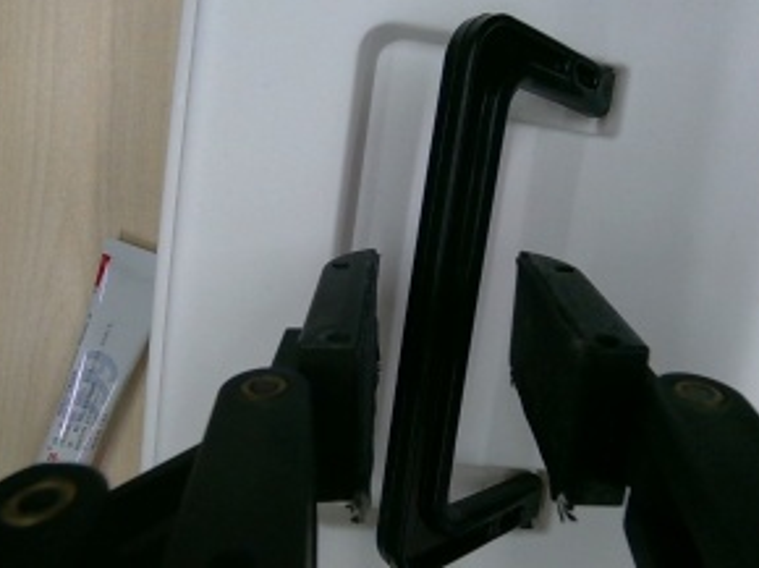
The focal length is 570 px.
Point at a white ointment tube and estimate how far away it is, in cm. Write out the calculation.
Position in the image: (119, 320)
Edge pixels: (80, 350), (133, 366)
Apparent size = √((133 - 80)² + (366 - 350)²) = 55 px
Real size ≈ 2.2 cm
Depth = focal length · real size / apparent size = 570 · 2.2 / 55 = 22.8 cm
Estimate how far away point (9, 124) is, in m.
0.237
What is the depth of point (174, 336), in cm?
11.7
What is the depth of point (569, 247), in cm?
12.7
